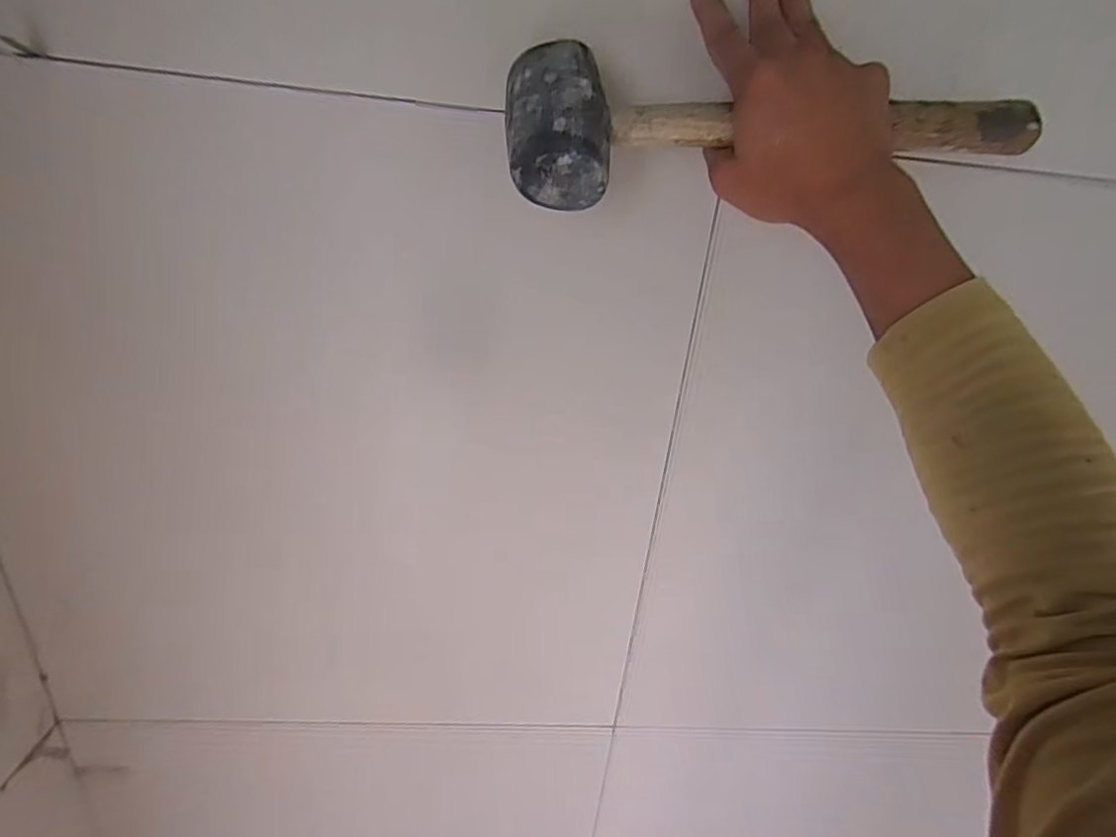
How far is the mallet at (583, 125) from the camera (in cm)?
33.9
